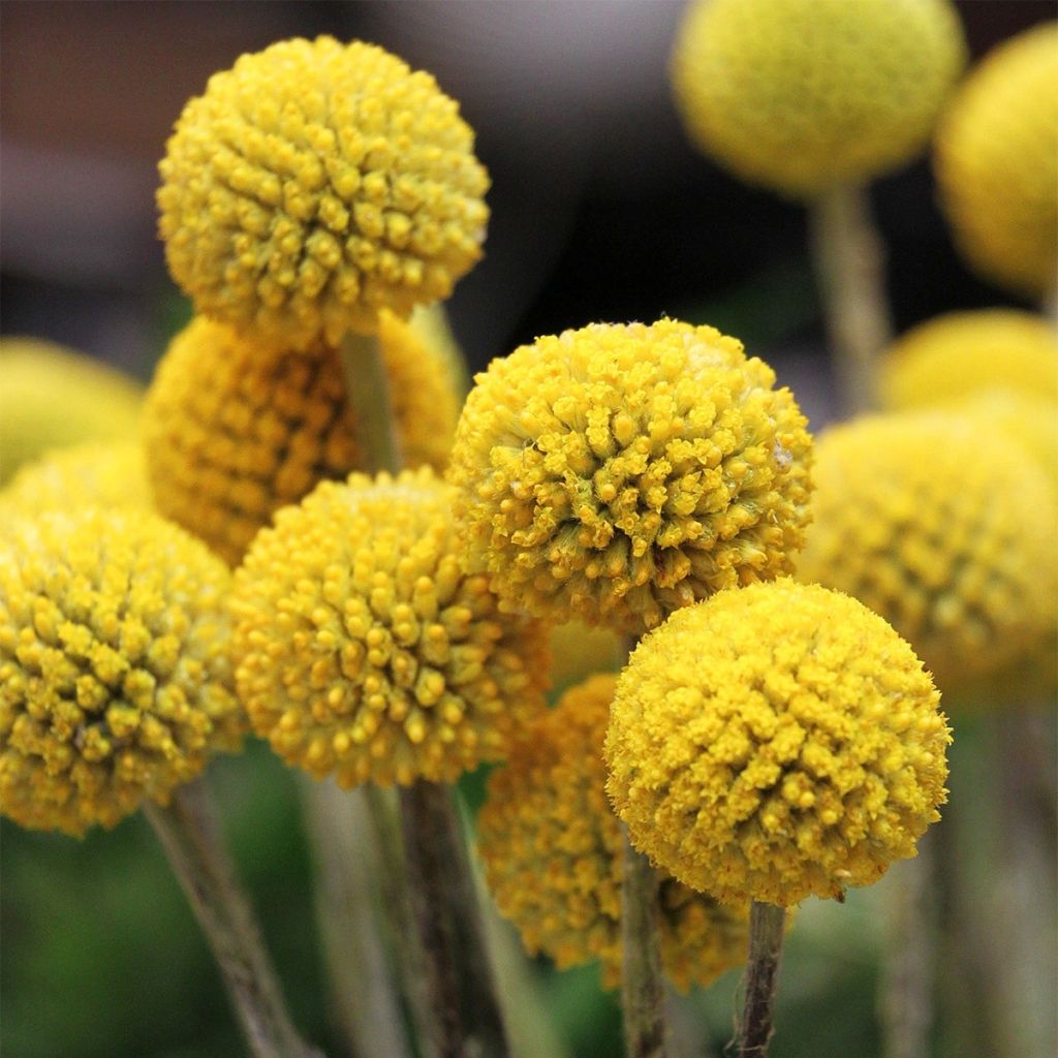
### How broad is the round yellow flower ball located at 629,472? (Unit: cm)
3 centimeters or so.

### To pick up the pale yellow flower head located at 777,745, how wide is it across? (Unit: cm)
Best guess: 3 centimeters.

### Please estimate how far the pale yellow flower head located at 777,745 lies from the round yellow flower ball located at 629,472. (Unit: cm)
3 centimeters

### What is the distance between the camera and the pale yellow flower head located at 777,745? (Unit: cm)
It's about 18 centimeters away.

